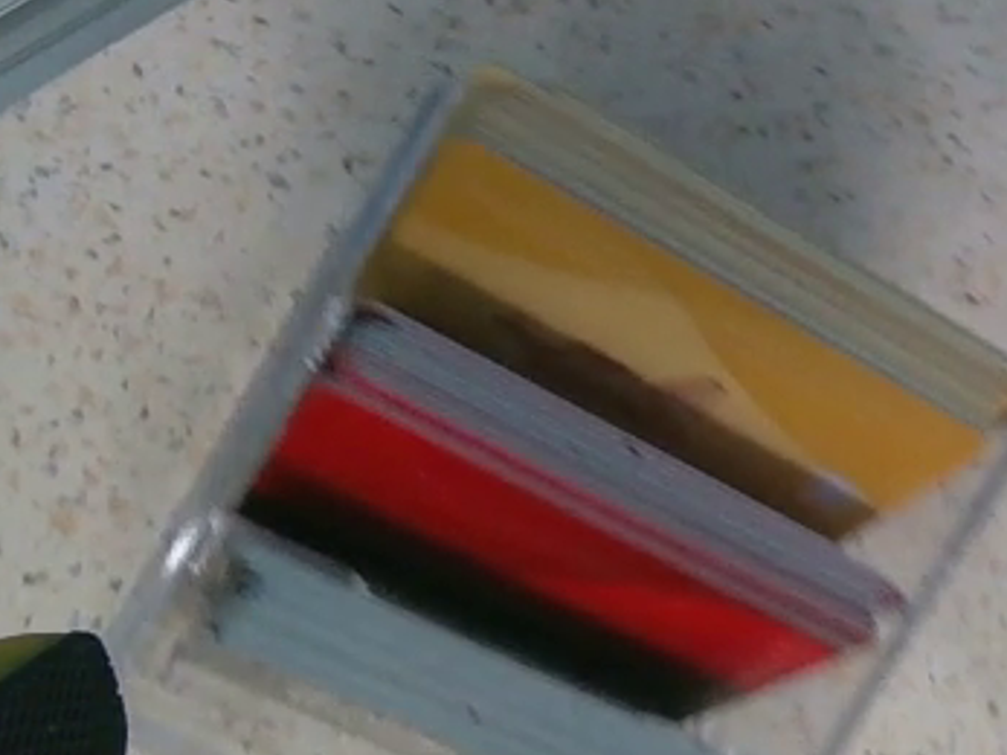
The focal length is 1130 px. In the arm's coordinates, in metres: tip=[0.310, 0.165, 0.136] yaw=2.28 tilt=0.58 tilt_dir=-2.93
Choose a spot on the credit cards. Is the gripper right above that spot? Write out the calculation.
Credit cards: at (590, 518)
Spot straight below the gripper: (521, 547)
Offset right in the picture ~ 0.007 m
Offset up in the picture ~ 0.004 m
Picture right, in the arm's axes = (cos(yaw), sin(yaw)) = (cos(2.28), sin(2.28)) = (-0.651, 0.759)
Picture up, in the arm's axes = (-sin(yaw), cos(yaw)) = (-0.759, -0.651)
Move = offset right * picture right + offset up * picture up = 0.007 * (-0.651, 0.759) + 0.004 * (-0.759, -0.651) = (-0.008, 0.003) m
Target = tip + move = (0.310, 0.165) + (-0.008, 0.003) = (0.302, 0.168) m
Distance to move = sqrt((-0.008)**2 + 0.003**2) = 0.009 m
Lined up (within 0.02 m)? 0.009 < 0.02, so yes
